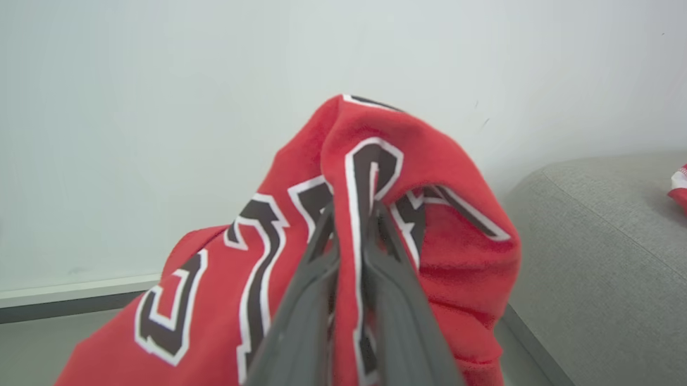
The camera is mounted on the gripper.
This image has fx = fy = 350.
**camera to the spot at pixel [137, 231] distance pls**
~0.537 m

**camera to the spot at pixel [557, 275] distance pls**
~0.487 m

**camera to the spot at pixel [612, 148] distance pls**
~0.764 m

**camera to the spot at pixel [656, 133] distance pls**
~0.781 m

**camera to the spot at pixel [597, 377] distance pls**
~0.439 m

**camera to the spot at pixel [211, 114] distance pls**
~0.469 m

